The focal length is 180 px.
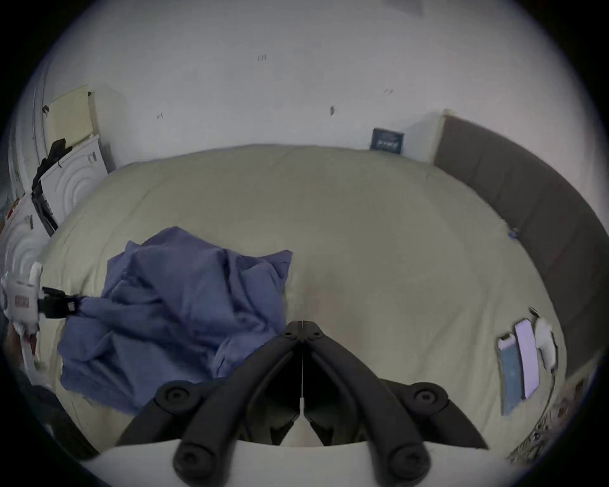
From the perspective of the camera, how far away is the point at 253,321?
167 mm

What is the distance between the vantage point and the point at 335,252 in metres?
0.270

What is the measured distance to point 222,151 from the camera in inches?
27.97

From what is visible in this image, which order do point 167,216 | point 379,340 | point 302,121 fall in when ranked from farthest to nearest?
point 302,121, point 167,216, point 379,340

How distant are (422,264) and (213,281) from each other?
0.303 m

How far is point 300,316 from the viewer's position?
0.644 ft

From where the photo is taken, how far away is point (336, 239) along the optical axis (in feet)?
0.949

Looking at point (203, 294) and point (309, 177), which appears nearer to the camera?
point (203, 294)

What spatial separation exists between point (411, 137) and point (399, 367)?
100.9 centimetres

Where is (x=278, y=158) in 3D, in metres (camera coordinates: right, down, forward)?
(-0.093, -0.303, 0.592)

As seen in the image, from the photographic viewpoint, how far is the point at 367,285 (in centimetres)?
22.8

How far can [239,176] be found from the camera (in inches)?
18.51

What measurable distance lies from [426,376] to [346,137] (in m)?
0.929

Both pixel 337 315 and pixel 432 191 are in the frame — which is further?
pixel 432 191

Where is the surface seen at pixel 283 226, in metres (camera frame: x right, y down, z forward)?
(-0.036, -0.029, 0.308)

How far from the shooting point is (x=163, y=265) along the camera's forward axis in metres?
0.190

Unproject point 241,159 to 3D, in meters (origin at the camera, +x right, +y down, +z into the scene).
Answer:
(-0.232, -0.311, 0.594)

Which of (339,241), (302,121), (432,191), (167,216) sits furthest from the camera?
(302,121)

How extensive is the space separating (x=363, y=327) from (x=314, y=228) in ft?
0.588

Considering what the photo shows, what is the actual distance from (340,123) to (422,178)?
46.6 cm

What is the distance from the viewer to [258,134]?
766 mm

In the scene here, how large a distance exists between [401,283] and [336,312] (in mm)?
107

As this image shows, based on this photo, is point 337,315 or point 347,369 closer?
point 347,369
